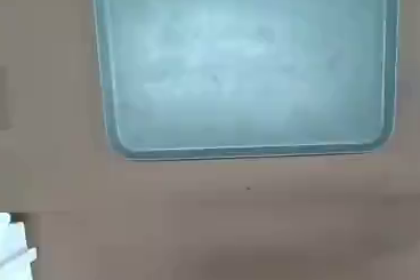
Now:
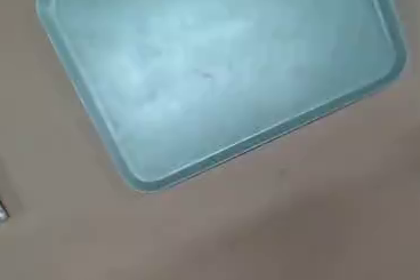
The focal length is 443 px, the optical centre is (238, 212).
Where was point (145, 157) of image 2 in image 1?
[133, 126]
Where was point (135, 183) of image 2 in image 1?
[116, 145]
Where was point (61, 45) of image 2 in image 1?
[99, 0]
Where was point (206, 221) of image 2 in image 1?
[164, 203]
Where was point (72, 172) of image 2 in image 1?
[65, 113]
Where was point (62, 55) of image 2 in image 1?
[97, 9]
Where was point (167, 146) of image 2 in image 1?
[156, 125]
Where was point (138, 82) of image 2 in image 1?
[153, 60]
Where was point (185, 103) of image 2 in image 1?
[186, 95]
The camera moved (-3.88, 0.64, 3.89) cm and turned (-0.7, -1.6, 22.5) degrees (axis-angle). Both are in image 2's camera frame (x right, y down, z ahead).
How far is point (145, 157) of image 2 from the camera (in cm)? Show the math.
Same point in image 1: (133, 126)
Lens distortion: small
Corrected for the turn = (133, 126) rotated by (0.7, 1.6, -22.5) degrees = (120, 165)
Parallax in x = 120 - 145 = -25 px
Pixels from centre = 120 - 238 = -118 px
Depth = (focal length · move right - pixels from centre · move ahead) / parallax = (443 · (-3.88) - (-118) · 3.89) / (-25) = (-1718.84 - (-459.02)) / (-25) = -1259.82 / (-25) = 50.4 cm
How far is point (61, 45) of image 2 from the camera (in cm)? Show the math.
Same point in image 1: (99, 0)
Lens distortion: small
Corrected for the turn = (99, 0) rotated by (0.7, 1.6, -22.5) degrees = (41, 62)
Parallax in x = 41 - 61 = -20 px
Pixels from centre = 41 - 238 = -197 px
Depth = (focal length · move right - pixels from centre · move ahead) / parallax = (443 · (-3.88) - (-197) · 3.89) / (-20) = (-1718.84 - (-766.33)) / (-20) = -952.51 / (-20) = 47.6 cm
